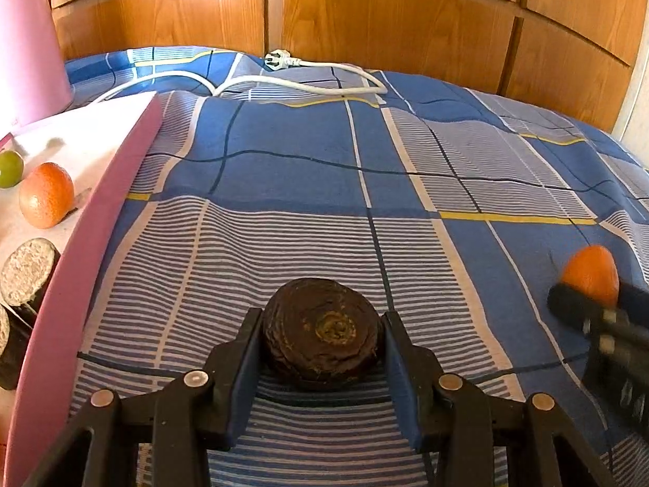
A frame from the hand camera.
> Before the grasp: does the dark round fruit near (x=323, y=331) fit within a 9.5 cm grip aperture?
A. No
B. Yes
B.
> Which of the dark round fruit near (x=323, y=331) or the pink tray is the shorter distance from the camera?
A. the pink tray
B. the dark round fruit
B.
